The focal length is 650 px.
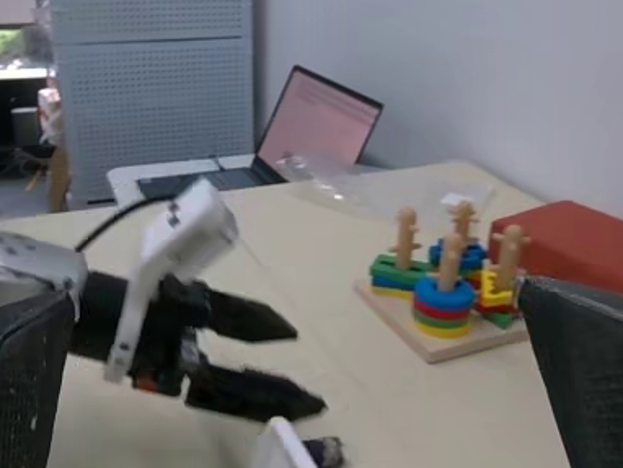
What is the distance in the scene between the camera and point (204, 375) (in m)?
0.350

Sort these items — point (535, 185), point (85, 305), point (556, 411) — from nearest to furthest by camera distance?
point (556, 411)
point (85, 305)
point (535, 185)

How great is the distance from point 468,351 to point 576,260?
146 millimetres

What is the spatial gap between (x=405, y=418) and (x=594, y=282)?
23.5cm

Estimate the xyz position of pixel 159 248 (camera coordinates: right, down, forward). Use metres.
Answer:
(-0.077, 0.008, 0.321)

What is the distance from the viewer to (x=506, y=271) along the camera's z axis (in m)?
0.566

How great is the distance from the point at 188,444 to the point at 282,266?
27.6 cm

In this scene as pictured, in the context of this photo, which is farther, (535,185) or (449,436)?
(535,185)

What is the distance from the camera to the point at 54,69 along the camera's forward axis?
4.848 feet

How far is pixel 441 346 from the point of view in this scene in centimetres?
52.7

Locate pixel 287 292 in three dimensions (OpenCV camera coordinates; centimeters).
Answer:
(-2.3, 5.7, 61.6)

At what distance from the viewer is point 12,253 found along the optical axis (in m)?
0.311

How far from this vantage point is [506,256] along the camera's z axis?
563 millimetres

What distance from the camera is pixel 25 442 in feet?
0.250

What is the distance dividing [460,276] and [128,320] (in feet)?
1.209

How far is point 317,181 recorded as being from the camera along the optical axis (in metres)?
0.861

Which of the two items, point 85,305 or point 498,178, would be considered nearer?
point 85,305

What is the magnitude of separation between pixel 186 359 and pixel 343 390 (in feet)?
0.571

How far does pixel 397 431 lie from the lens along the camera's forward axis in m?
0.449

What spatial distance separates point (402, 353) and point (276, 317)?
0.564 ft

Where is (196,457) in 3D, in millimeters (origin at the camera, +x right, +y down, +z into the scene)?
(-74, 144, 405)

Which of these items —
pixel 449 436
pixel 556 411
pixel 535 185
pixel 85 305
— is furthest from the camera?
pixel 535 185
